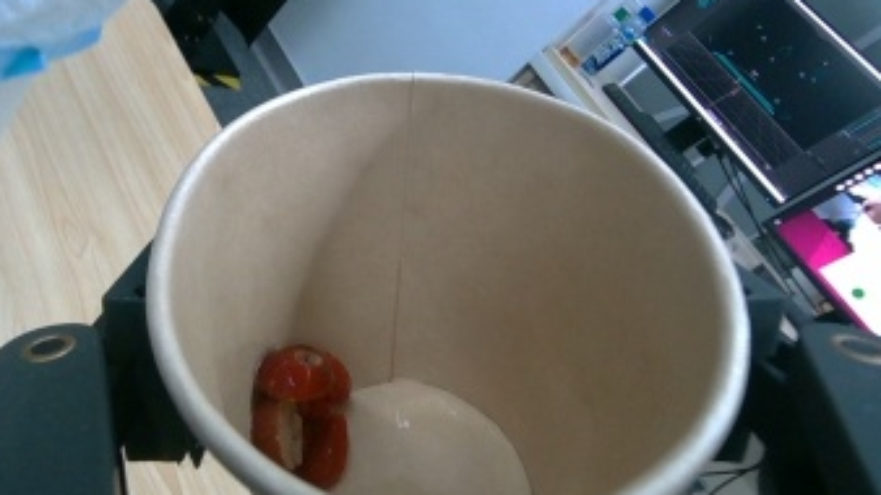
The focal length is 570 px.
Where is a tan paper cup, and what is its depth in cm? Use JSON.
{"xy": [441, 287], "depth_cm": 12.9}
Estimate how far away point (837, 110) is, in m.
1.373
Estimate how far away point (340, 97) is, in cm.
9.7
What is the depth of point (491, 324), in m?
0.125
